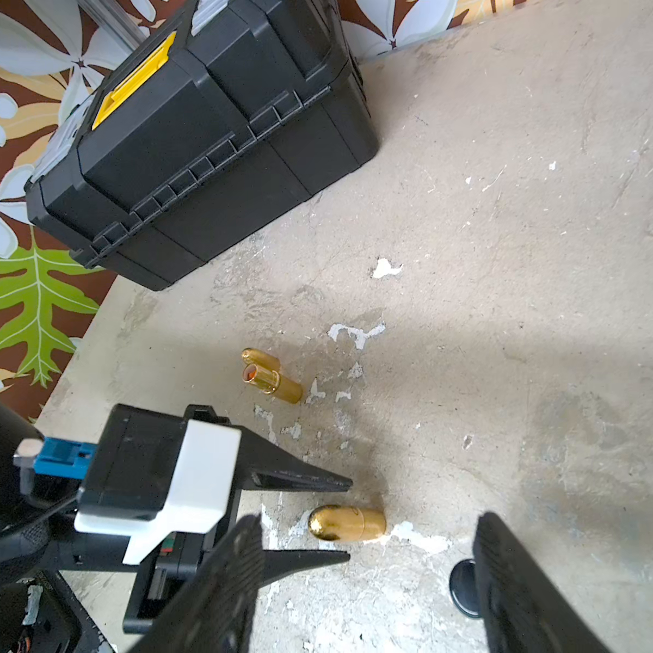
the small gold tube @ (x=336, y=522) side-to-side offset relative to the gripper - 0.02 meters to the left
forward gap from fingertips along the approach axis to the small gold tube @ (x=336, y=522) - 0.08 meters
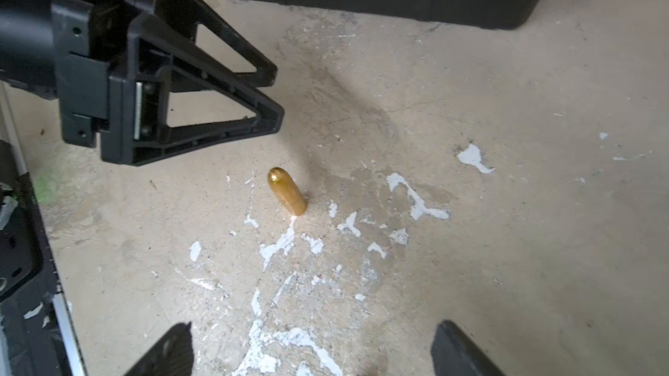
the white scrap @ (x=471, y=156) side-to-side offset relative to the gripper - 0.15 meters to the right
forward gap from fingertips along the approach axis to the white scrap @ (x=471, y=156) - 0.20 meters
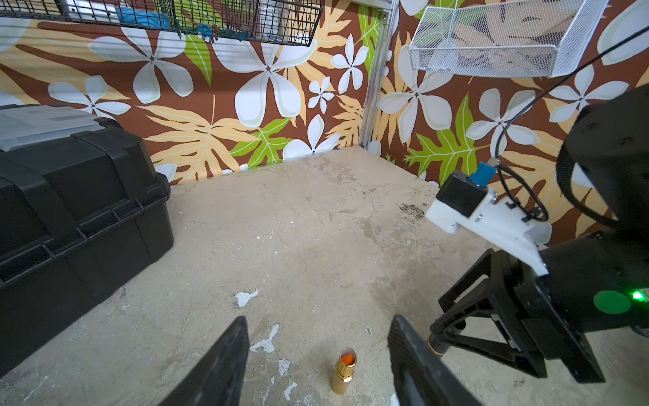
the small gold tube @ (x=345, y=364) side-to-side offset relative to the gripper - 0.02 meters to the right
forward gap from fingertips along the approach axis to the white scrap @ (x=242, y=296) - 0.16 meters
